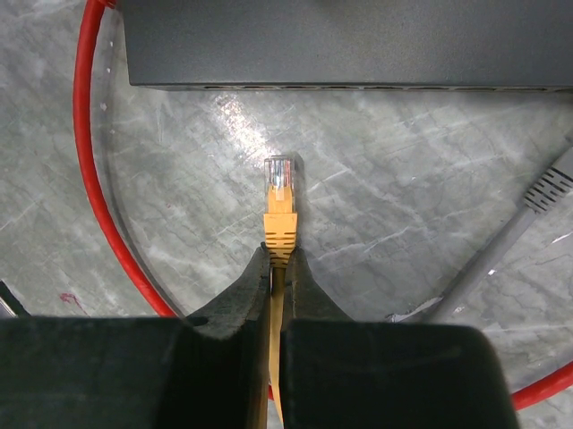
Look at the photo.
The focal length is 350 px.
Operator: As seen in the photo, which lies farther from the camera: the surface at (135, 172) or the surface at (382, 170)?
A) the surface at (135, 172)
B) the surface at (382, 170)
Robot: A) the surface at (135, 172)
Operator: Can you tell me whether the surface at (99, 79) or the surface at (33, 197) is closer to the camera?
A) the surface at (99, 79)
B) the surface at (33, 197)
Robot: A) the surface at (99, 79)
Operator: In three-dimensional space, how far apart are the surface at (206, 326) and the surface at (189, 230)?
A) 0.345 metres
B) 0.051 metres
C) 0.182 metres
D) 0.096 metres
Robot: D) 0.096 metres
